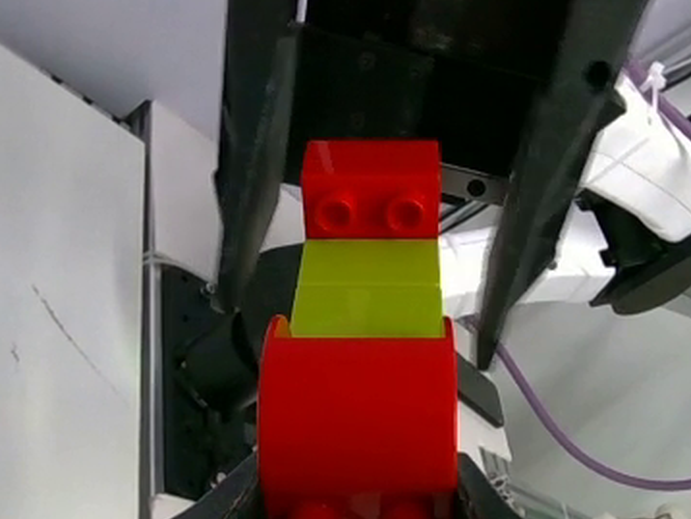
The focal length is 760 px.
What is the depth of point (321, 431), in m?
0.119
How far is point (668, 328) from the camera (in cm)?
144.8
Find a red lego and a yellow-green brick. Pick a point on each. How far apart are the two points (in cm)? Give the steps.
Red lego: at (367, 190), depth ≈ 15.8 cm
Yellow-green brick: at (377, 290), depth ≈ 14.8 cm
Offset across the image ≈ 2.2 cm
Depth offset = 15.8 − 14.8 = 1.0 cm
Total distance = √(offset across the image² + depth offset²) = √(2.2² + 1.0²) = 2.4 cm
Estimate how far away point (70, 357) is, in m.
0.493
